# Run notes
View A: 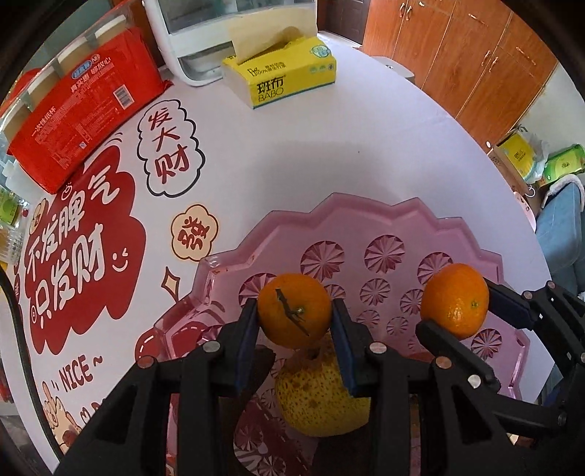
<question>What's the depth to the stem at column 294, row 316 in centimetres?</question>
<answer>9.7cm</answer>
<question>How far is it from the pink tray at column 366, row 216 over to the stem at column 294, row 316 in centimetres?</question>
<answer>7.2cm</answer>
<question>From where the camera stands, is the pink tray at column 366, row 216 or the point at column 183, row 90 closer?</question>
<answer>The pink tray at column 366, row 216</answer>
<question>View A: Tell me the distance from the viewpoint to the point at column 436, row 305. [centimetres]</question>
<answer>9.6cm</answer>
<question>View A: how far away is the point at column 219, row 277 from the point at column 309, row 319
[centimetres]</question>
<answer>5.3cm</answer>
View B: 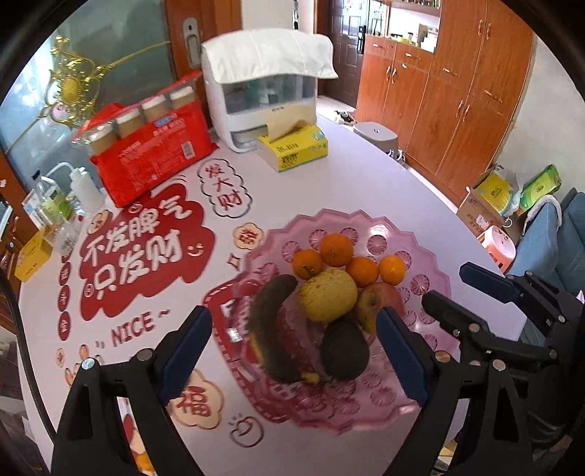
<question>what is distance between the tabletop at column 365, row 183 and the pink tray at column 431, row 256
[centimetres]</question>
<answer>23.9cm</answer>
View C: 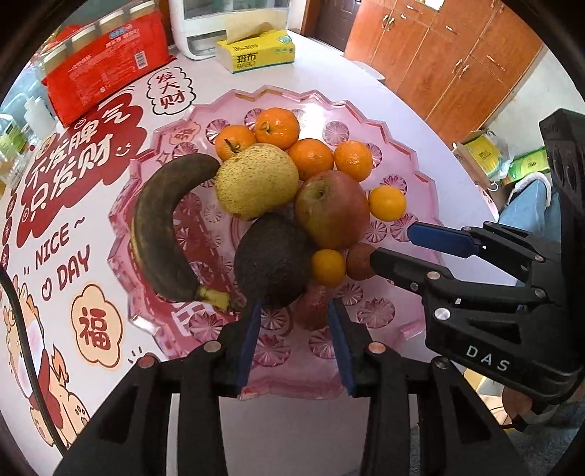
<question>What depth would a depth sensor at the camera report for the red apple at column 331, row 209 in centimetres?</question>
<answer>16.5cm</answer>
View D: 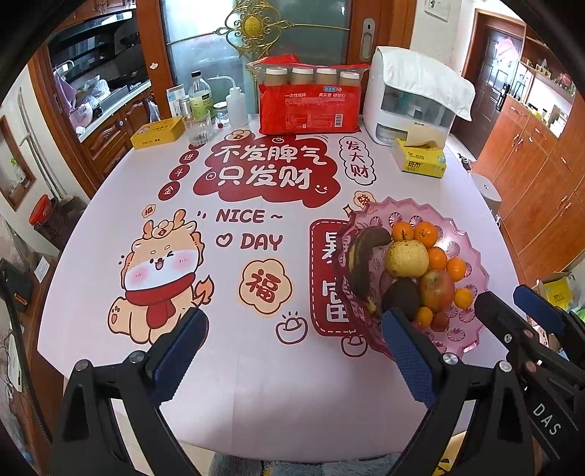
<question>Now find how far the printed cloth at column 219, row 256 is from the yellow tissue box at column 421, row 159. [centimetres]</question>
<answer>51.3cm</answer>
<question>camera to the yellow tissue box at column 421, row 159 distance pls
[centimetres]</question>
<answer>46.4cm</answer>
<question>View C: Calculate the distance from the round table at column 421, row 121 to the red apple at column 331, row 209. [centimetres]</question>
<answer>35.1cm</answer>
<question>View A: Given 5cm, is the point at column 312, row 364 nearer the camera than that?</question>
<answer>Nope</answer>
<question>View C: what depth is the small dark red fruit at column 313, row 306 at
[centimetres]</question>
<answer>14.6cm</answer>
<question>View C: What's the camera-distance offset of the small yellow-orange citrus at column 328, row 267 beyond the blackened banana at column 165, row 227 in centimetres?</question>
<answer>3.2cm</answer>
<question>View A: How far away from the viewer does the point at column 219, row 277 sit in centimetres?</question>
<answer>11.7cm</answer>
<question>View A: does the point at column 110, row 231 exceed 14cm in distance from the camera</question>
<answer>Yep</answer>
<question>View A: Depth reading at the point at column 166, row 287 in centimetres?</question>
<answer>17.8cm</answer>
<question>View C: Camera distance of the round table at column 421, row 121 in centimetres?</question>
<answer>33.1cm</answer>
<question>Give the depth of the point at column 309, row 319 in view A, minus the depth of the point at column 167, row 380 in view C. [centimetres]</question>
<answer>3.8cm</answer>
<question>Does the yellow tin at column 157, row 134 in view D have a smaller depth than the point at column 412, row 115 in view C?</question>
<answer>Nope</answer>
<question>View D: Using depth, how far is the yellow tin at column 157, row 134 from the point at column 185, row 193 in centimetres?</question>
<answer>32.6cm</answer>
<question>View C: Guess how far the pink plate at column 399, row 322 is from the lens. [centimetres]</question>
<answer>14.0cm</answer>
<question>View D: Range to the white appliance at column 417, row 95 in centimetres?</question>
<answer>41.2cm</answer>
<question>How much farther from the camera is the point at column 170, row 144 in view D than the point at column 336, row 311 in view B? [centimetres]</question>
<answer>33.6cm</answer>
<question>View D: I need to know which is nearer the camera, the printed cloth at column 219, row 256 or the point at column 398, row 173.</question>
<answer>The printed cloth at column 219, row 256</answer>
